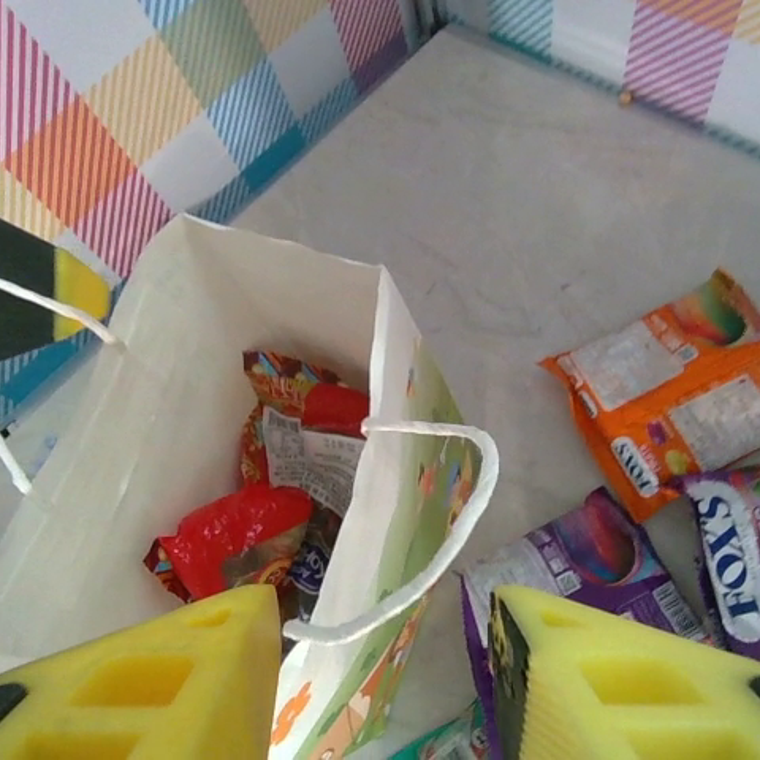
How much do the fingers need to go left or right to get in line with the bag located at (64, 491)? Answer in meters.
Left: 0.13 meters
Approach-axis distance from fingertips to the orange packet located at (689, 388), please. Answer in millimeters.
317 millimeters
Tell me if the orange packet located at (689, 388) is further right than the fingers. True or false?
True
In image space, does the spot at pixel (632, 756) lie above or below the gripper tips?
Below
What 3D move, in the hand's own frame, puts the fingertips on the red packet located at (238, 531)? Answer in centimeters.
Left: 8 centimeters, down: 16 centimeters, forward: 21 centimeters
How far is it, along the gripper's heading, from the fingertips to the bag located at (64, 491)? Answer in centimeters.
14 centimeters
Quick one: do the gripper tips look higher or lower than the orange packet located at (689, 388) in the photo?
Lower
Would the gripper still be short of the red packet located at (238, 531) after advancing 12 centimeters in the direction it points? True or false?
True
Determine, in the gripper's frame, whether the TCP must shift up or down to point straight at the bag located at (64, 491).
Down
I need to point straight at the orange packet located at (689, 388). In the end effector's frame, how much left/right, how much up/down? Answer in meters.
Right: 0.22 meters, down: 0.12 meters
